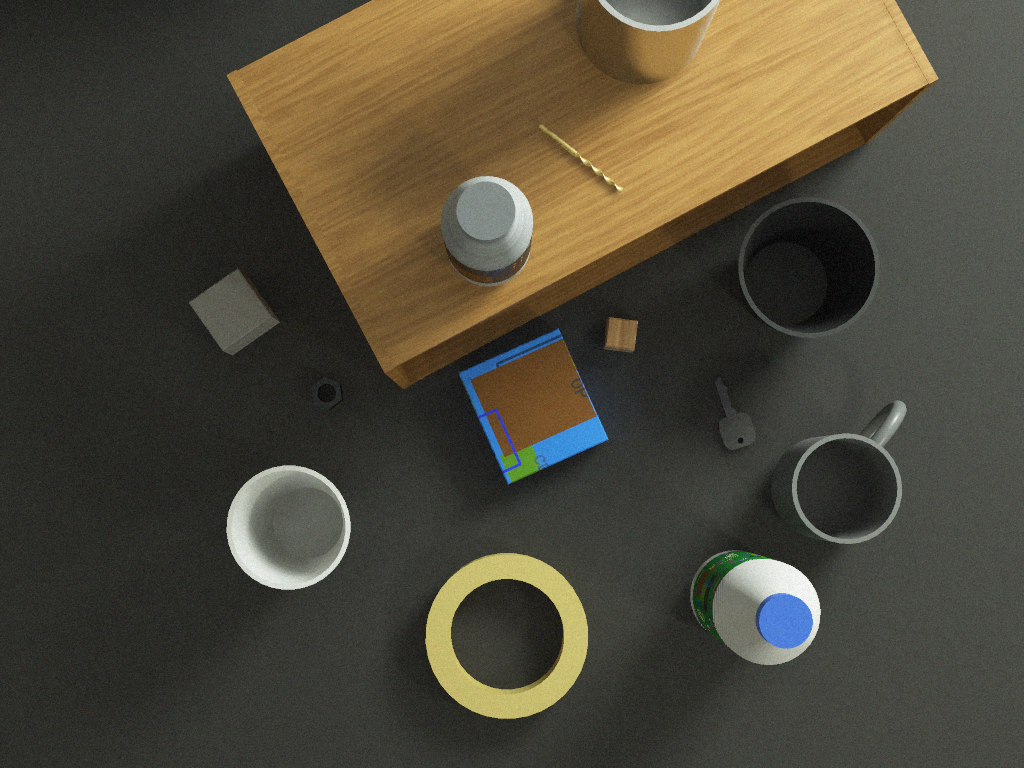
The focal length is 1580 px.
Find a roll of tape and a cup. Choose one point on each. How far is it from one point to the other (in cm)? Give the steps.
Roll of tape: at (528, 694), depth ≈ 104.3 cm
Cup: at (808, 267), depth ≈ 108.0 cm
Gap in the image plane ≈ 34.4 cm
Depth gap = 108.0 - 104.3 = 3.7 cm
Total distance = sqrt(gap in the image plane^2 + depth gap^2) = sqrt(34.4^2 + 3.7^2) = 34.6 cm
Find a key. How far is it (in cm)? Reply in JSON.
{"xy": [733, 422], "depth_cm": 107.4}
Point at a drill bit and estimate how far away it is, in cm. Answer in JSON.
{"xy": [577, 155], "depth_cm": 91.5}
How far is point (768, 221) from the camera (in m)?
1.015
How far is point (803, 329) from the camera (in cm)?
102.8
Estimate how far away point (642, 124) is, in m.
0.919
